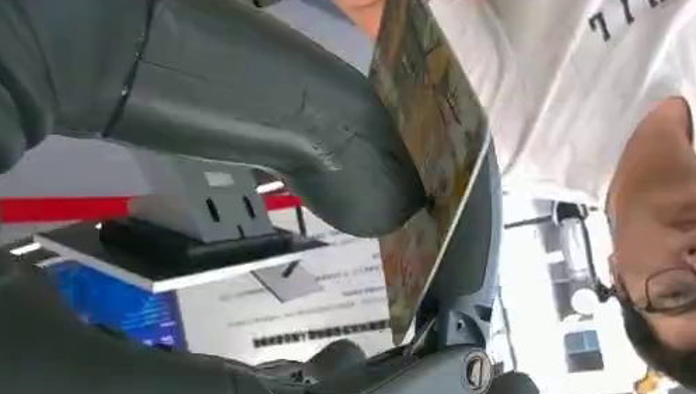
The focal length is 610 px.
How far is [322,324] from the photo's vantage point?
5820 millimetres

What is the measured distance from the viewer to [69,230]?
1.187 m

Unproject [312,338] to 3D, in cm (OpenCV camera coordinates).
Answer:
(-33.0, 137.5, 586.4)

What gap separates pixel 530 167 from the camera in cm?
69.6

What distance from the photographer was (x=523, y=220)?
19.340ft

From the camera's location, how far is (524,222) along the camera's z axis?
5.874 meters

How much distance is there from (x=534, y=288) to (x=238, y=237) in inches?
200.59

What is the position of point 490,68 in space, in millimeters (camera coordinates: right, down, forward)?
(159, -143, 672)

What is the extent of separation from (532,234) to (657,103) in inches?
210.98

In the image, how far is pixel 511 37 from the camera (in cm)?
68.0

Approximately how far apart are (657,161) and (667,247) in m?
0.107

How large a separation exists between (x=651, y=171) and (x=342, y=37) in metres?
2.686

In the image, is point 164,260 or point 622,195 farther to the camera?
point 164,260

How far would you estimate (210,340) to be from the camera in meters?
6.252

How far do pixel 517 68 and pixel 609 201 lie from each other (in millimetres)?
192

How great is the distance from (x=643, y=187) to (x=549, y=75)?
0.164m

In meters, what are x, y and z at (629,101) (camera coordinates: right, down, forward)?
(0.328, -0.112, 0.685)

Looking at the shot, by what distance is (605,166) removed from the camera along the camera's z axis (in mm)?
691

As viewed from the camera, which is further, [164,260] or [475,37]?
[164,260]

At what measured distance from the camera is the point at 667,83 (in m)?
0.687
